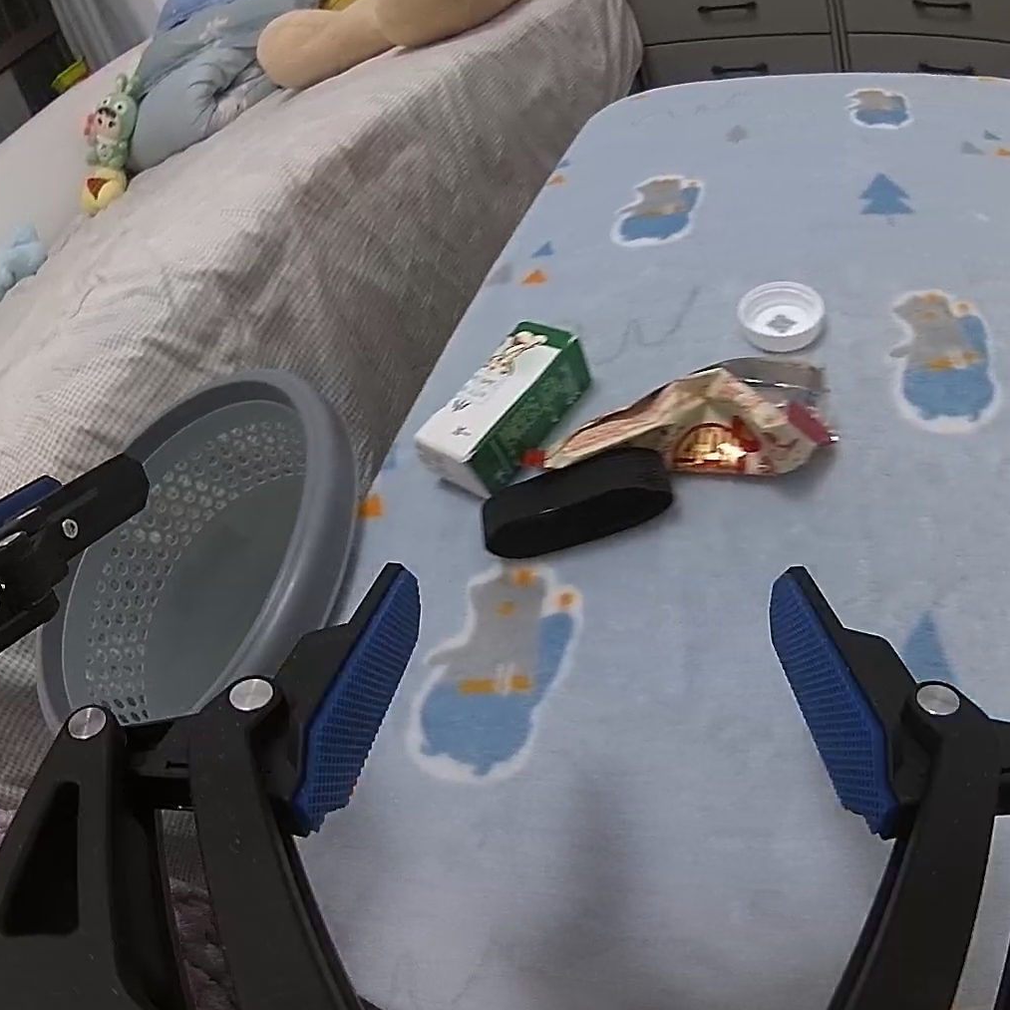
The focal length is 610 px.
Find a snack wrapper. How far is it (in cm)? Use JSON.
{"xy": [708, 422], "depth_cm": 23.7}
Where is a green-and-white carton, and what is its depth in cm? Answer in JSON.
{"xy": [514, 400], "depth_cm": 25.5}
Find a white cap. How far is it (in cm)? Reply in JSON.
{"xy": [781, 314], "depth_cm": 28.7}
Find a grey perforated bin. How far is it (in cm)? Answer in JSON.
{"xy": [226, 570], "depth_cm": 41.2}
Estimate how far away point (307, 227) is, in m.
0.55
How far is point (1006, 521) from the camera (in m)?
0.19
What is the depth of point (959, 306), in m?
0.26
